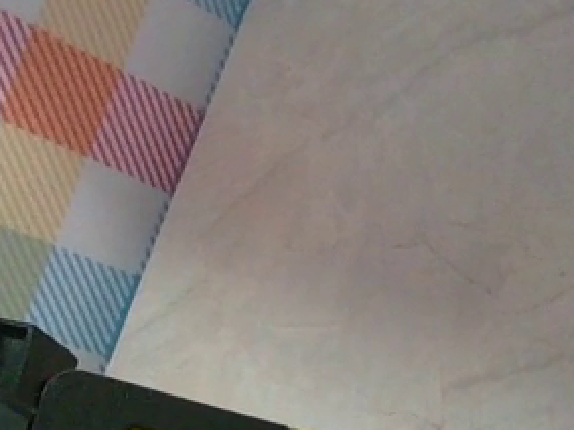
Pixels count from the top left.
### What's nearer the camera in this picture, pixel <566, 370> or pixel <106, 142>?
Pixel <566, 370> sits closer.

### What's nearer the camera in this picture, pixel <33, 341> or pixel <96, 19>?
Pixel <33, 341> sits closer.

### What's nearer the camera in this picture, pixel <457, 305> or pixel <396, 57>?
Pixel <457, 305> sits closer.

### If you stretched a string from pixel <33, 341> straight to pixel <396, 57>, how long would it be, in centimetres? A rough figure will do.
The distance is about 41 cm.

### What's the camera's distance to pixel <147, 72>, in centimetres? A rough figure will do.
It's roughly 77 cm from the lens.

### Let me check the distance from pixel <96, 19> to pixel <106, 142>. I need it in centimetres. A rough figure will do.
About 11 cm.

